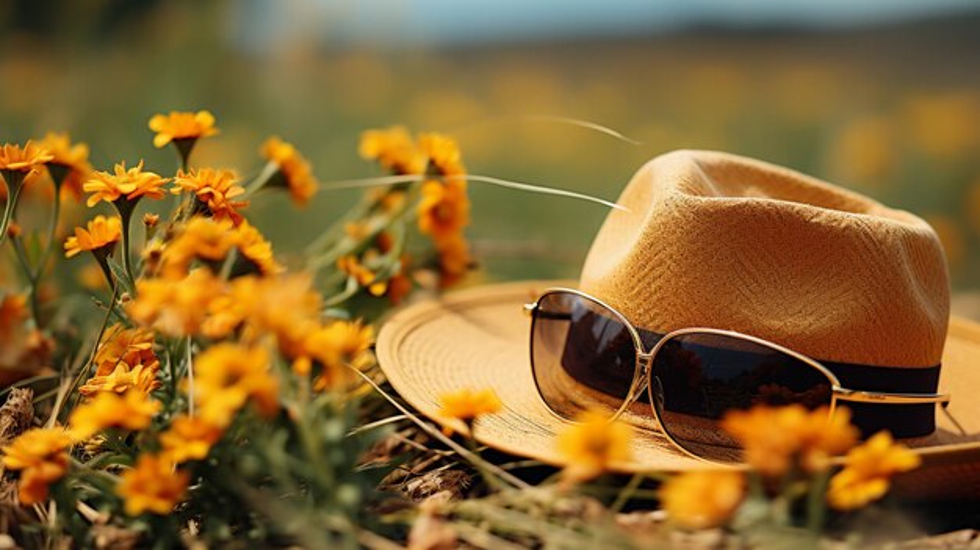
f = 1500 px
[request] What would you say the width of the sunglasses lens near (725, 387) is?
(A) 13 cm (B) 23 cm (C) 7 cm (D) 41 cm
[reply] (C)
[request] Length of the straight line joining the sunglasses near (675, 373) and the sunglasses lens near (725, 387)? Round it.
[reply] 2 cm.
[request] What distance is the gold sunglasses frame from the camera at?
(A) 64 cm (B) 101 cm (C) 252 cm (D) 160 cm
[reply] (A)
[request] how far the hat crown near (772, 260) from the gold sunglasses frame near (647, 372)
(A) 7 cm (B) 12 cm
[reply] (A)
